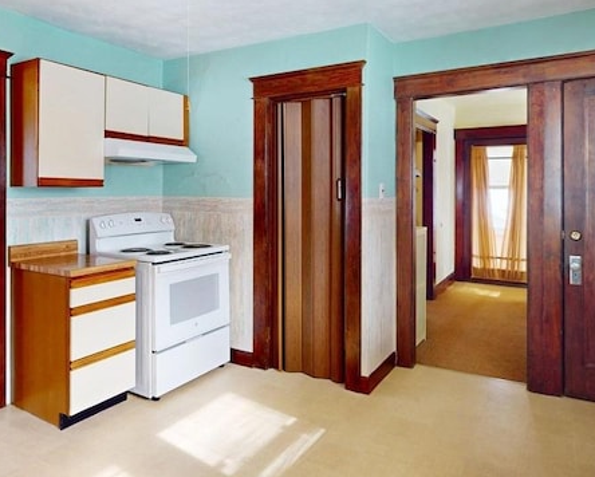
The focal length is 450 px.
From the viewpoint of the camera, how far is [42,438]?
2649mm

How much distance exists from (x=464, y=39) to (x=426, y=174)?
2.52m

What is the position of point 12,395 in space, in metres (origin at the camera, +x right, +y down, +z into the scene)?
(-1.77, 0.97, 3.05)

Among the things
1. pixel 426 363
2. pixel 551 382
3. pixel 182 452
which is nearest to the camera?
pixel 182 452

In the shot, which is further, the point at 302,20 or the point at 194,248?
the point at 194,248

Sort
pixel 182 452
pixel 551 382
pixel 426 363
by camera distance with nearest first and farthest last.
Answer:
pixel 182 452
pixel 551 382
pixel 426 363

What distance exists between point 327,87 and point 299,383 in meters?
2.07

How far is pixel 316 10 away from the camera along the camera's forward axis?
266 cm

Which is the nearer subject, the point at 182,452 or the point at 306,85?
the point at 182,452

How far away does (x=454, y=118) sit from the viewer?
6272 mm

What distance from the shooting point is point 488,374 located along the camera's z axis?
3328 mm

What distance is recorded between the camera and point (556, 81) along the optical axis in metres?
2.71

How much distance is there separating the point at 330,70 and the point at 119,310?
205cm

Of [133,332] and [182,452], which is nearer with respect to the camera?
[182,452]

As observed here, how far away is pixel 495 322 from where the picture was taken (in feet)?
15.0

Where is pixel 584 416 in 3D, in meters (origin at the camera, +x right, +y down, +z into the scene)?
(1.73, 1.06, 2.69)

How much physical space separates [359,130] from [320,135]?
371 millimetres

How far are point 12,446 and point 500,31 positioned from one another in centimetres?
380

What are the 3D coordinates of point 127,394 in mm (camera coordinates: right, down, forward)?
(-1100, 1009, 3141)

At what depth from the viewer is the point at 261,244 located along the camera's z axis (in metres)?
3.40

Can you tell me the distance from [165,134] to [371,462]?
2625 millimetres

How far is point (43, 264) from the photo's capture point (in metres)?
2.87

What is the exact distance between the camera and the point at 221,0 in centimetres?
258
